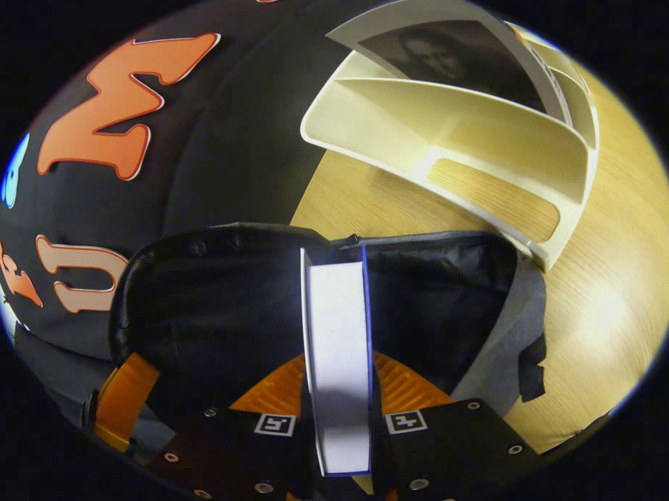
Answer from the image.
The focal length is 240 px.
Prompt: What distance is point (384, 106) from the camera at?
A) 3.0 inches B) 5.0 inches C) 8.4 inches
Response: C) 8.4 inches

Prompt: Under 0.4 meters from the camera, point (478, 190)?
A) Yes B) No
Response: A) Yes

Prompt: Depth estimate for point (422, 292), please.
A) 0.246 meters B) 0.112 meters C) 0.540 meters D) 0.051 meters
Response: A) 0.246 meters

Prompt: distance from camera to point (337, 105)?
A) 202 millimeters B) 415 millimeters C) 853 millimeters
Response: A) 202 millimeters

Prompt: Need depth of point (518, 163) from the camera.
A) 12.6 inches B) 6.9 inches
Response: B) 6.9 inches

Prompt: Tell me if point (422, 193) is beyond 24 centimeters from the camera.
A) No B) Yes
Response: B) Yes

